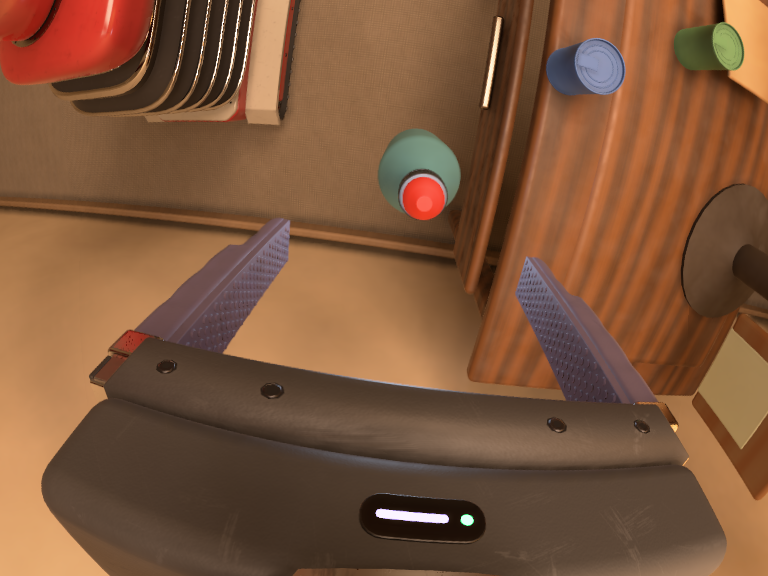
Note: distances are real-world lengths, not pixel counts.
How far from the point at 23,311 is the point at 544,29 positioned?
172.3 cm

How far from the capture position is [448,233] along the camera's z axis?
4.380 feet

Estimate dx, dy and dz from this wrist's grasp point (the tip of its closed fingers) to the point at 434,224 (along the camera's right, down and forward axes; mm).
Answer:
(163, -203, 1117)

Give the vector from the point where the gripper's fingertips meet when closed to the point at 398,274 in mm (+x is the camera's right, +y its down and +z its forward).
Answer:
(32, -24, 962)

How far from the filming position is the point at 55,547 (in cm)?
28.6

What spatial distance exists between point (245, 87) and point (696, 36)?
42.99 inches

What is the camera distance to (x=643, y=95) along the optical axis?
1.260 feet

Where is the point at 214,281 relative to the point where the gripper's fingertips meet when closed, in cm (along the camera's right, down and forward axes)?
(-7.2, 1.4, -7.9)

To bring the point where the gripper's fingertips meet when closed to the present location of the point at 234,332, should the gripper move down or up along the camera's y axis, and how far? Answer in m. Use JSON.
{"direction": "down", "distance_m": 0.033}

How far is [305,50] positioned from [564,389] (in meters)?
1.286

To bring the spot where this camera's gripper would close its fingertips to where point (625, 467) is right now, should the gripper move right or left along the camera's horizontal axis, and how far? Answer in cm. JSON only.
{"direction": "right", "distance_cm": 3.8}

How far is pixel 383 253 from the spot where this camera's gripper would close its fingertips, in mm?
1105

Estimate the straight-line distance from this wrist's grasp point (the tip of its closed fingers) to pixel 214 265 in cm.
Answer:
10.3

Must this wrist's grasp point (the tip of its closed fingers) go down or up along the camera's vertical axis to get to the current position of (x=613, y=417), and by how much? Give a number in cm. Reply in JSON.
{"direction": "down", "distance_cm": 4.6}

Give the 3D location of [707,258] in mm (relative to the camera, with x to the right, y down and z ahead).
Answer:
(503, -46, 456)

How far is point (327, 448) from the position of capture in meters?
0.063

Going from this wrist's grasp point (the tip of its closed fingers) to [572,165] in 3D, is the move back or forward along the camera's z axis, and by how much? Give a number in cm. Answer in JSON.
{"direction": "forward", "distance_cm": 23.4}

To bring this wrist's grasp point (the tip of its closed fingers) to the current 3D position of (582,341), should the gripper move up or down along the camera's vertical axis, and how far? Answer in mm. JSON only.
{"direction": "down", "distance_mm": 36}

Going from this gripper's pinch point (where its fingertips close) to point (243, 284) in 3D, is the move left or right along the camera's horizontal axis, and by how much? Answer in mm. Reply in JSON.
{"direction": "left", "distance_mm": 67}

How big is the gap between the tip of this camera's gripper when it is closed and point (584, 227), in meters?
0.377
